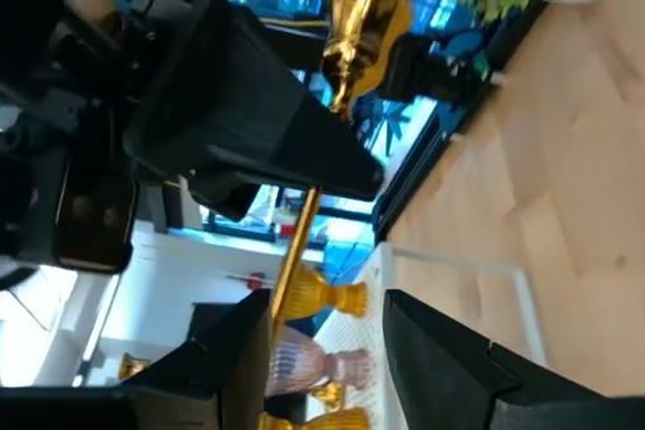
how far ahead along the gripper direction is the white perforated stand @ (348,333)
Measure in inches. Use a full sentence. In the pointing direction, the distance still to close between the jaws and the white perforated stand @ (348,333) is 12.3 inches.
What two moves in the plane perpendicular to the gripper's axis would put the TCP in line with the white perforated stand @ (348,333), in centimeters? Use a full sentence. To center the white perforated stand @ (348,333) on the tool axis, the gripper moves 5.8 centimeters to the right and 21.3 centimeters down.
